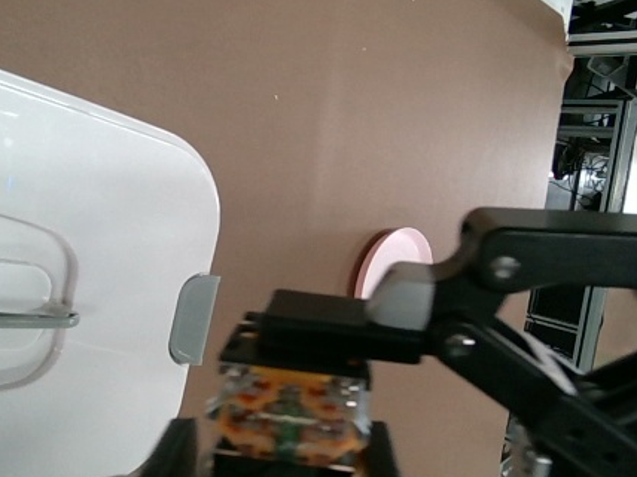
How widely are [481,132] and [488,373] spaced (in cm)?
90.3

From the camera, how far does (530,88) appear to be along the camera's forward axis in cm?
110.1

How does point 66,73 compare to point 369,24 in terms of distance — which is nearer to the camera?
point 66,73

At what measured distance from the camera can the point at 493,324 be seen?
5.71 inches

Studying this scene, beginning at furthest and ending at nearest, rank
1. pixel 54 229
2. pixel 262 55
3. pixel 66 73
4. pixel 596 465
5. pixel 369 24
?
pixel 369 24, pixel 262 55, pixel 66 73, pixel 54 229, pixel 596 465

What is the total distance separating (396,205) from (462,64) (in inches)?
10.17

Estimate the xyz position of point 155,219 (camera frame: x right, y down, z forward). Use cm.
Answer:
(-10.2, -1.2, 36.0)

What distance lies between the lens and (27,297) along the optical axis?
1.015ft

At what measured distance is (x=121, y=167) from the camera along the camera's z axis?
339 millimetres

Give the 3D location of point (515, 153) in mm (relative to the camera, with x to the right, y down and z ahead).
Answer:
(373, -160, 1100)

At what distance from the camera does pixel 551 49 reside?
3.741 ft

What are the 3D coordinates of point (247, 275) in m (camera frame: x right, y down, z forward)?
(-0.078, 0.041, 0.636)

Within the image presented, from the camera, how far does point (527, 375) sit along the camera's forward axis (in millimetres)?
136

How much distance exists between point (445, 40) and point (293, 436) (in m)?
0.822

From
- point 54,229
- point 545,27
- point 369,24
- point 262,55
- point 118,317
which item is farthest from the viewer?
point 545,27

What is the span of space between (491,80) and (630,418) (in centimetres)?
92.5

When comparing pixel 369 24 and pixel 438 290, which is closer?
pixel 438 290

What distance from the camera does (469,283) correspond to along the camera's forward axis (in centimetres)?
14.3

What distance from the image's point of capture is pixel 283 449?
128 millimetres

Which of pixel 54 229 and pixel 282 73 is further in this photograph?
pixel 282 73

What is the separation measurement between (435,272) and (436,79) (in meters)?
0.762

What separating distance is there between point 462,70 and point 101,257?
72.0 centimetres

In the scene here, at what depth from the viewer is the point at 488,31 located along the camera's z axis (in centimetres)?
94.7
